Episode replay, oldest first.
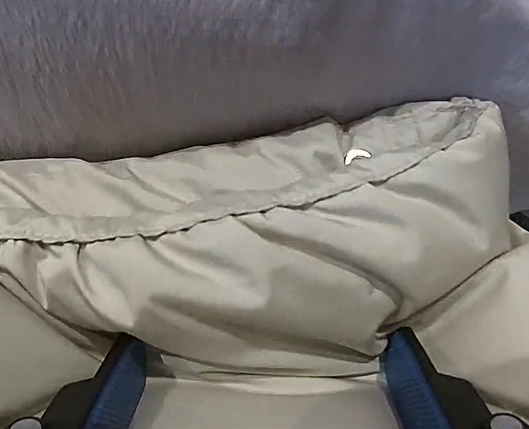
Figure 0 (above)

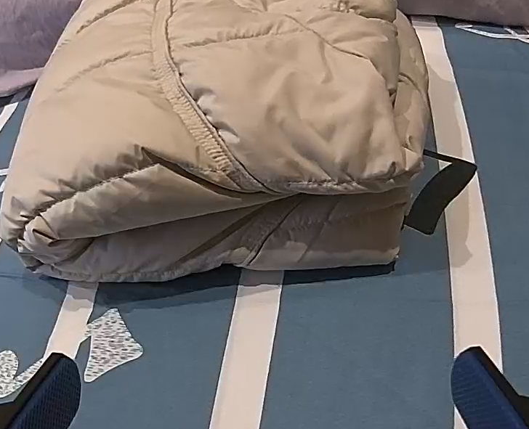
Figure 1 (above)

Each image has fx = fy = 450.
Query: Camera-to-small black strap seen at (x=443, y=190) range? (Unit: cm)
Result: It's roughly 29.0 cm from the lens.
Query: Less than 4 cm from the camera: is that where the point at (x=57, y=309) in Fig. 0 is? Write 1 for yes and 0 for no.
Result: 0
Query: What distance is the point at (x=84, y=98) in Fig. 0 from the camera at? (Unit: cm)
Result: 13.0 cm from the camera.
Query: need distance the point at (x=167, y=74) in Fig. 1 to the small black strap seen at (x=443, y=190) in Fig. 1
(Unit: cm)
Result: 19.3 cm
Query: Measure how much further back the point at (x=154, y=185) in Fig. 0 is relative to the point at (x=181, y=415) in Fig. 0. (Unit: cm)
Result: I'd say 2.0 cm.
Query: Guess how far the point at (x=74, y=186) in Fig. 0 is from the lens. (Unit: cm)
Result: The depth is 12.1 cm.
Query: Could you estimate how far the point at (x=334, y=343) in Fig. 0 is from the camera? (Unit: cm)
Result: Depth: 10.8 cm.
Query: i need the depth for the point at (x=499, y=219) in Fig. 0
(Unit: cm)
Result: The point at (x=499, y=219) in Fig. 0 sits about 11.4 cm away.
